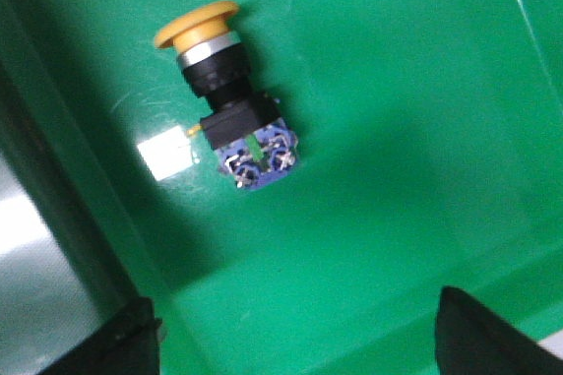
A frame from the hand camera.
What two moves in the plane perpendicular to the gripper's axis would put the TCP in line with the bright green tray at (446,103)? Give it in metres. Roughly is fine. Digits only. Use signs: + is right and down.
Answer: [0.07, -0.03]
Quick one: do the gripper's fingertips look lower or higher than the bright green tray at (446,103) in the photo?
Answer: Lower.
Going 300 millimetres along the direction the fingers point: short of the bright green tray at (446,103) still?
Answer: No.
